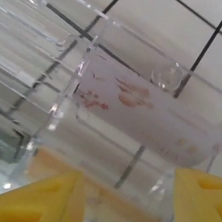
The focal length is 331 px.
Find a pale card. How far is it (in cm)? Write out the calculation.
Position in the image: (139, 112)
Edge pixels: (82, 74), (211, 156)
Size in the image = √((211 - 82)² + (156 - 74)²) = 153 px
Actual size ≈ 9.2 cm
Depth = focal length × actual size / size in the image = 331 × 9.2 / 153 = 19.9 cm
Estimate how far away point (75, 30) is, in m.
0.30
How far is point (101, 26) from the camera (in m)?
0.31
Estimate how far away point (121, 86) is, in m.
0.19
